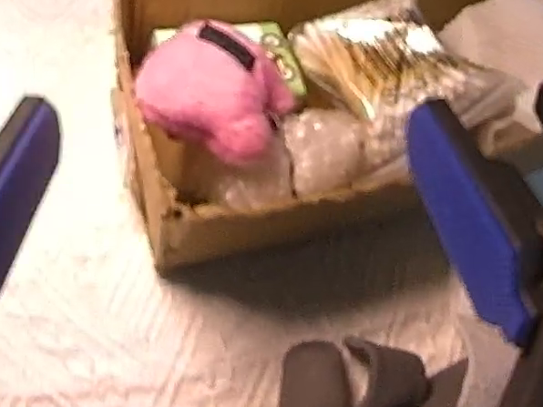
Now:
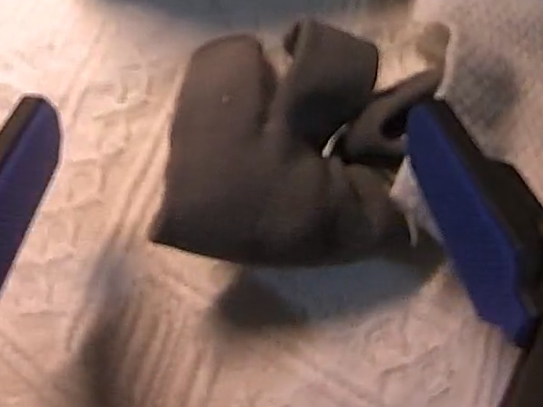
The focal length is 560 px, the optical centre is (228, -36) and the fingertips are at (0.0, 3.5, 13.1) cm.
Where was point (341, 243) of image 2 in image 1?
out of view
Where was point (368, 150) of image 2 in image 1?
out of view
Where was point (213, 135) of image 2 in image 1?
out of view
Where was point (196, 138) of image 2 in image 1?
out of view
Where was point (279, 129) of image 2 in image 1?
out of view
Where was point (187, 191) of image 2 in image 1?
out of view
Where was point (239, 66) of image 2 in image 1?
[327, 390]
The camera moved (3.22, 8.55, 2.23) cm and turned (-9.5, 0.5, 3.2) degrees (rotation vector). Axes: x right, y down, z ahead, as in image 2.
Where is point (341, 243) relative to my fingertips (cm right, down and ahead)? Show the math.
Match in image 1: out of view, so can't triangulate
Depth: about 11.8 cm
Right of the camera: about 2.6 cm
Down from the camera: about 6.6 cm
Offset = (right, down, depth) - fingertips = (2.6, 6.6, 11.8) - (0.0, 3.5, 13.1) = (2.6, 3.1, -1.3) cm
Between the fingers? no
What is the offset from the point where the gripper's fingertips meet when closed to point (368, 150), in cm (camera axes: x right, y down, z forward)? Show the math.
Match in image 1: out of view, so can't triangulate
Depth: about 13.3 cm
Right of the camera: about 3.5 cm
Down from the camera: about 4.7 cm
Offset = (right, down, depth) - fingertips = (3.5, 4.7, 13.3) - (0.0, 3.5, 13.1) = (3.5, 1.2, 0.2) cm
Between the fingers? maybe
